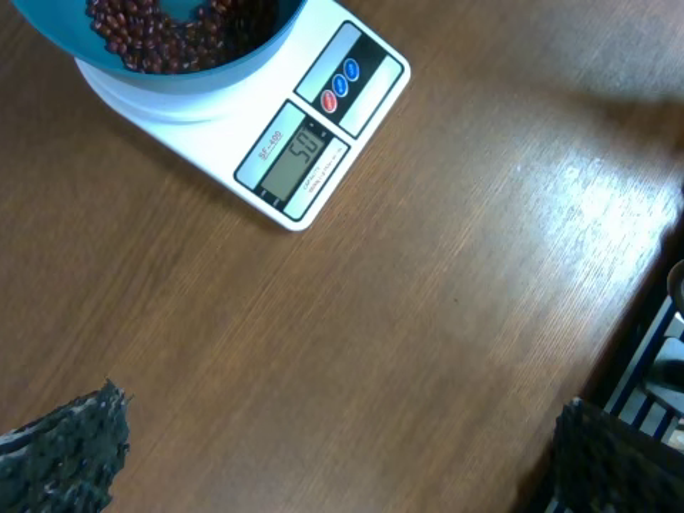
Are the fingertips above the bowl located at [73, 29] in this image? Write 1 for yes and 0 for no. 0
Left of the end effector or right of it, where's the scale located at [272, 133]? left
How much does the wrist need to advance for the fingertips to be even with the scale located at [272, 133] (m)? 0.253 m
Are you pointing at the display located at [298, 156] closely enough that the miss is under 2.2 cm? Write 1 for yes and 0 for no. 0
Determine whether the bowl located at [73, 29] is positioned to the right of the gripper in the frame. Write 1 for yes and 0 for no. 0
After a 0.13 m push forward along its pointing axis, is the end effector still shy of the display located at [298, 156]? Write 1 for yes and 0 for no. 1
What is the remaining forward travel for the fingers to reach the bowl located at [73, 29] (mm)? 219 mm
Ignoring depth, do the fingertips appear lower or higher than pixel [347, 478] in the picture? higher
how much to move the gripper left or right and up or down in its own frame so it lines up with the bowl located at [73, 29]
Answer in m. left 0.156 m, up 0.074 m
